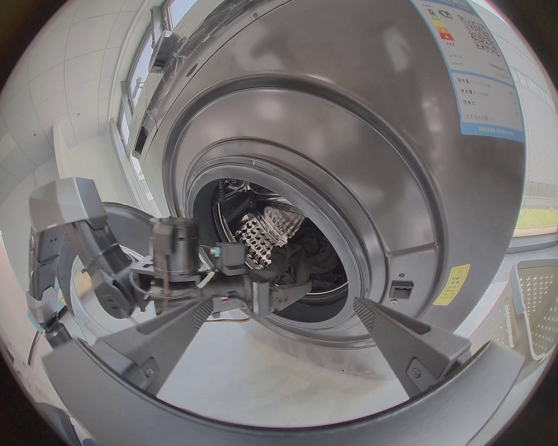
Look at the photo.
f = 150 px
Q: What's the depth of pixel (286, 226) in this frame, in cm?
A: 55.4
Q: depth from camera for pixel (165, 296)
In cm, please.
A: 12.7
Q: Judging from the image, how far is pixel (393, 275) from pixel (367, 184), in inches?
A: 3.6
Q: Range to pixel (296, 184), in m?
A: 0.118
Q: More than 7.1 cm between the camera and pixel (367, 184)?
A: Yep.
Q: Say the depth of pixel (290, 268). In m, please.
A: 0.355
